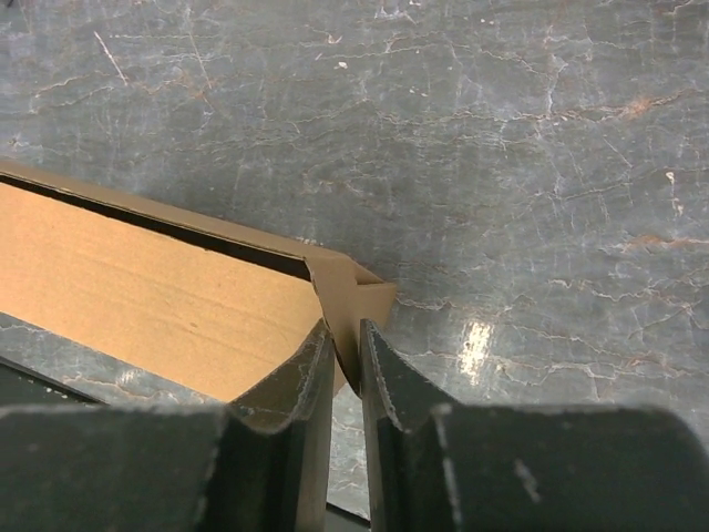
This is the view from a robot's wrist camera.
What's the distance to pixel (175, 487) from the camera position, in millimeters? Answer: 30 millimeters
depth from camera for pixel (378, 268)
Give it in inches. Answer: 13.8 inches
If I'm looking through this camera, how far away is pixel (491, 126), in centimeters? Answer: 33.8 centimeters
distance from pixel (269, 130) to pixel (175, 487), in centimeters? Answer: 37.5 centimeters
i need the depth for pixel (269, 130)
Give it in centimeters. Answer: 37.5 centimeters
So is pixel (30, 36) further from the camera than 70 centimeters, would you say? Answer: No
